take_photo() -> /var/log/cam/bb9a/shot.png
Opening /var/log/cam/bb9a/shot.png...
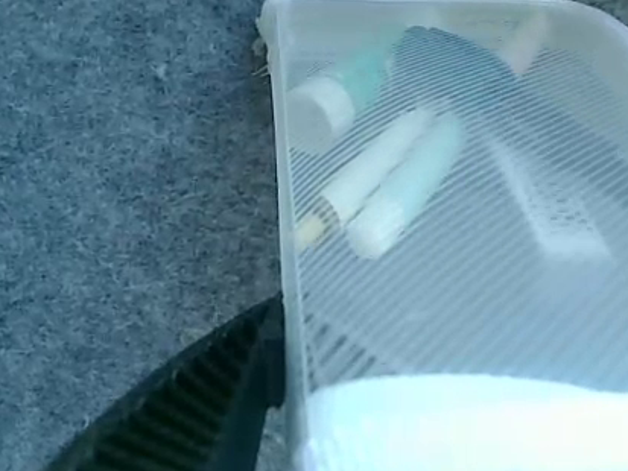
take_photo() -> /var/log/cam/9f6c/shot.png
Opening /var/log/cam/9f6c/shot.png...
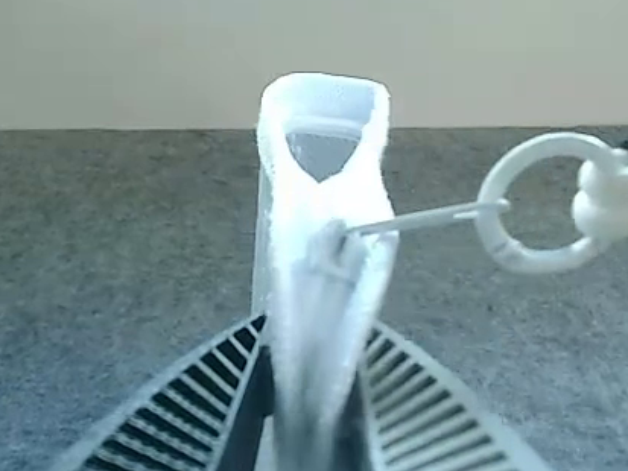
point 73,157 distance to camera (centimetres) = 52
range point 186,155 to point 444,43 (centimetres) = 23
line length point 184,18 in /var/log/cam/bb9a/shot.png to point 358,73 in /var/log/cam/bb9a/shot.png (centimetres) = 7
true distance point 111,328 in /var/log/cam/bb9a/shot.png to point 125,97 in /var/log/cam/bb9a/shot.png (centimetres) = 9
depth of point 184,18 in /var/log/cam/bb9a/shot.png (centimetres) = 26
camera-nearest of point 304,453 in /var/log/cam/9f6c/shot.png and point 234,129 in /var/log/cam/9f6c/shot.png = point 304,453 in /var/log/cam/9f6c/shot.png
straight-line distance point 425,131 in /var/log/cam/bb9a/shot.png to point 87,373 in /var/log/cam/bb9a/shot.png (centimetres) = 15
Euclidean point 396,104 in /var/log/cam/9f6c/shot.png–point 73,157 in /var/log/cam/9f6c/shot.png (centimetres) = 27
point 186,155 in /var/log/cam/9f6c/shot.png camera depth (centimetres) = 54
